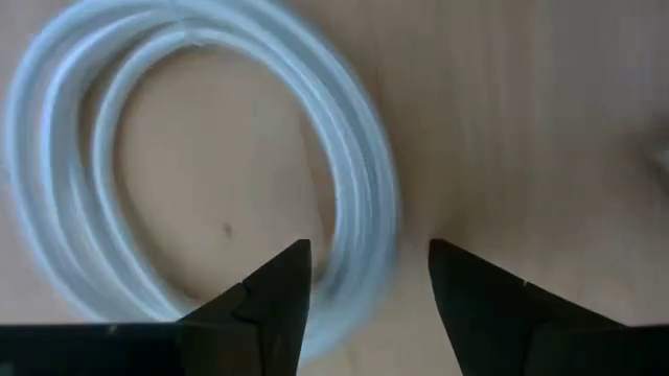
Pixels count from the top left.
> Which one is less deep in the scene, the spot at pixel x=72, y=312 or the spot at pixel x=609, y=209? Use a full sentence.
Comparing how far the spot at pixel x=72, y=312 and the spot at pixel x=609, y=209 are from the camera, the nearer is the spot at pixel x=609, y=209.
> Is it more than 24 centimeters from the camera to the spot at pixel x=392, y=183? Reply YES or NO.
NO
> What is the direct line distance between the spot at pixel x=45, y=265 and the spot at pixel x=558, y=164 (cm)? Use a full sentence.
The Euclidean distance from the spot at pixel x=45, y=265 to the spot at pixel x=558, y=164 measures 17.7 centimeters.
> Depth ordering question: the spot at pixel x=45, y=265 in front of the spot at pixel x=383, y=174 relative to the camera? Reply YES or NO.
NO
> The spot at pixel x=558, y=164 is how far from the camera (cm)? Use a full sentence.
Seen from the camera, the spot at pixel x=558, y=164 lies at a depth of 9.4 centimeters.
